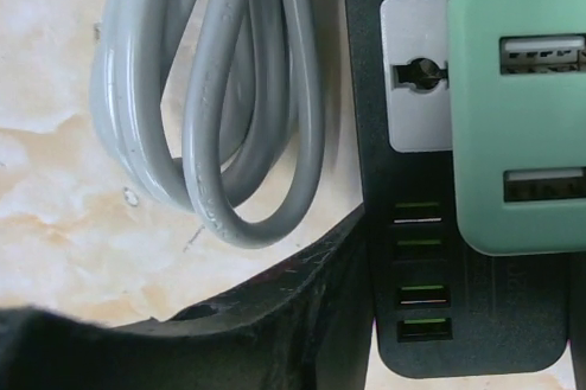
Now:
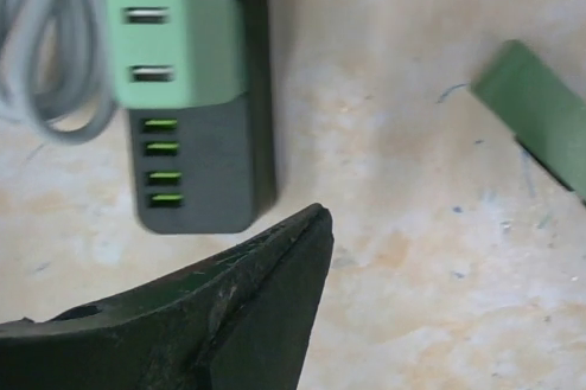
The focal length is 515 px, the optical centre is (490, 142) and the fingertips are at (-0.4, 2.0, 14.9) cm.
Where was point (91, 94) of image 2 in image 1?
[288, 141]
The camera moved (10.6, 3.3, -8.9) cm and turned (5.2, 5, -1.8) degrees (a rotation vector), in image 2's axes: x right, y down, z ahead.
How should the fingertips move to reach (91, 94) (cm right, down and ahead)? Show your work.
In image 1: (288, 141)
Lens distortion: small
Without the rotation = (288, 141) rotated by (-5.2, -5, 1.8) degrees = (233, 181)
Disparity in x = 233 - 91 = 142 px
Pixels from centre = 233 - 490 = -257 px
Depth = (focal length * move right - pixels from centre * move ahead) / disparity = (515 * 10.6 - (-257) * (-8.9)) / 142 = (5459 - 2287.3) / 142 = 3171.7 / 142 = 22.3 cm
Right of the camera ≈ -17.5 cm
Down from the camera ≈ -2.1 cm
From the fingertips = (right, down, depth) - fingertips = (-17.5, -2.1, 22.3) - (-0.4, 2.0, 14.9) = (-17.1, -4.1, 7.4) cm
Between the fingers? no
